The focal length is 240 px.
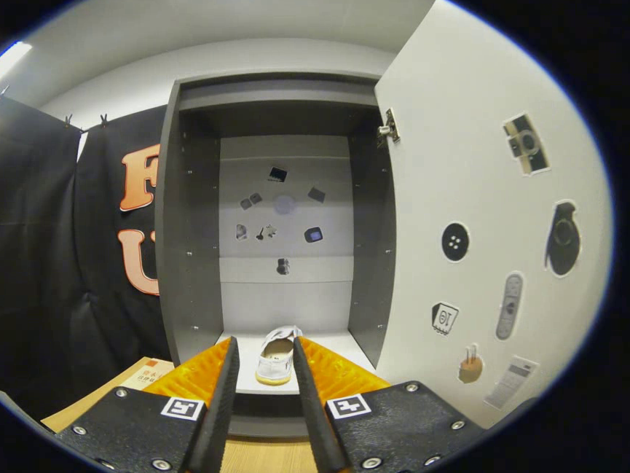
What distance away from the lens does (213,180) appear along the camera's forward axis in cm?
52.7

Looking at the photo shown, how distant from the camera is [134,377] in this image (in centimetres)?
43.7

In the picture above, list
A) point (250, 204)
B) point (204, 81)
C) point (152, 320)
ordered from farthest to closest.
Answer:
point (152, 320)
point (250, 204)
point (204, 81)

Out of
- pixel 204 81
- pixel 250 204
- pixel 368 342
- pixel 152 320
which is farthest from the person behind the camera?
pixel 152 320

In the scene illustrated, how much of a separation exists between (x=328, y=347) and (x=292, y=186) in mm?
470

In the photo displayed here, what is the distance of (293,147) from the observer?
0.613m

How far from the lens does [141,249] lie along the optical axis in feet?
2.517

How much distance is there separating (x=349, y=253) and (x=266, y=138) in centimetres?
42.2

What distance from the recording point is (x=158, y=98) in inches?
34.24

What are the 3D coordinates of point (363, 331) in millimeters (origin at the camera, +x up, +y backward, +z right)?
(-241, -492, 119)

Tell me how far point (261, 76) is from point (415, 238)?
381 millimetres

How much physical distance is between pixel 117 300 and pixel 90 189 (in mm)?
629

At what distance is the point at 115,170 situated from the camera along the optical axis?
0.762m

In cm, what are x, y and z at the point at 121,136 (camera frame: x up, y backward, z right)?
(58.1, -77.5, -90.1)

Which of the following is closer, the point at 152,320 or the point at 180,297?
the point at 180,297

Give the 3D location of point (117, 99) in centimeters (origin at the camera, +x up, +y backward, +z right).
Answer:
(97.9, -81.6, -110.2)

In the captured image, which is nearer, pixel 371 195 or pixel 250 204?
pixel 371 195

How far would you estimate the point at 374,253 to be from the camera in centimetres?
46.8

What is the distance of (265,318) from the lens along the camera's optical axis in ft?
1.918

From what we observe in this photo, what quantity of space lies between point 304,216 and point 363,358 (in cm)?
41.8

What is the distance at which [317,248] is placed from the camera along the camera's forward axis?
0.608 metres

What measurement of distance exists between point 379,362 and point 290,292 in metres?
0.317

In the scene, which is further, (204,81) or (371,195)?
(371,195)
